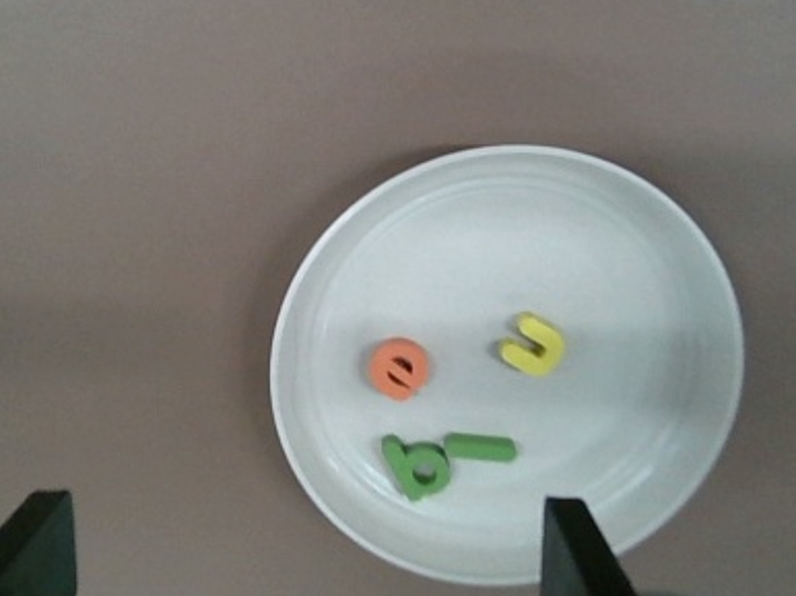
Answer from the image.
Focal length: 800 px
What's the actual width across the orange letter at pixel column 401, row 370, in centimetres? Looks like 2.6 centimetres.
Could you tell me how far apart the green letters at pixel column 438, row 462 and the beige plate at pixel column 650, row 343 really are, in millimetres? Estimated: 108 millimetres.
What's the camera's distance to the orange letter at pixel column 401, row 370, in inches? The camera is 13.7 inches from the orange letter at pixel column 401, row 370.
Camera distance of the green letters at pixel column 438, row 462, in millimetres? I'd say 359 millimetres.
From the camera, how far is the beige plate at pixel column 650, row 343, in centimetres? Looks like 34.7 centimetres.
